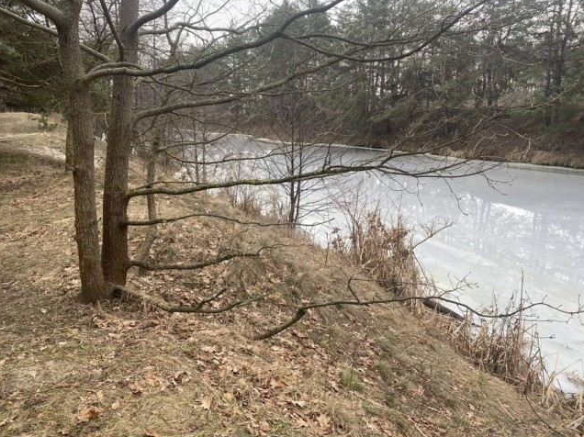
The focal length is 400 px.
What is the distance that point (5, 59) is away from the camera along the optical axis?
828 cm

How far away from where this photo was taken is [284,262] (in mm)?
6415

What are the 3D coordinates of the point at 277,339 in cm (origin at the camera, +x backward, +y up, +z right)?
(-454, -135, -16)

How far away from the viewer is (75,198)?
10.6ft

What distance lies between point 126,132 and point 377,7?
2234mm

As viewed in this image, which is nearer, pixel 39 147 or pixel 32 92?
pixel 32 92

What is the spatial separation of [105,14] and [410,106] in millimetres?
8207

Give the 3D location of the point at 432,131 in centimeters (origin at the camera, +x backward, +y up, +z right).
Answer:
(-291, 62, 100)

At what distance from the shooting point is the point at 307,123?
28.8 ft

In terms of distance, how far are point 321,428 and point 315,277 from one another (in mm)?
3523

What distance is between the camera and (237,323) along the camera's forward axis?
446 cm

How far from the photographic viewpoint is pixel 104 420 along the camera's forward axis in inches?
94.6

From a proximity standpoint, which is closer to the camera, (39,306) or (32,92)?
(39,306)

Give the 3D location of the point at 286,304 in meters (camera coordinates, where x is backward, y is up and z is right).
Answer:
(-5.58, -1.18, -0.08)

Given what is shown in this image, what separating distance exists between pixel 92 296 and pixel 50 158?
30.7 feet

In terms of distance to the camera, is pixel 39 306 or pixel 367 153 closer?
pixel 39 306

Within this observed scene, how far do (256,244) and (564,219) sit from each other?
9.08 metres

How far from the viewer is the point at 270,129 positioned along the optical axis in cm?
913

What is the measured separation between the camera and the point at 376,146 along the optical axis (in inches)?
846

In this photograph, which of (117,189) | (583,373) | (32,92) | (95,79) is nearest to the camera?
(95,79)

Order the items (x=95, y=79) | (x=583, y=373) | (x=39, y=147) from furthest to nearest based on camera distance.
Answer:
(x=39, y=147) > (x=583, y=373) > (x=95, y=79)

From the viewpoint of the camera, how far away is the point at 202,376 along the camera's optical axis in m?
3.05

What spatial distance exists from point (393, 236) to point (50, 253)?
5419 millimetres
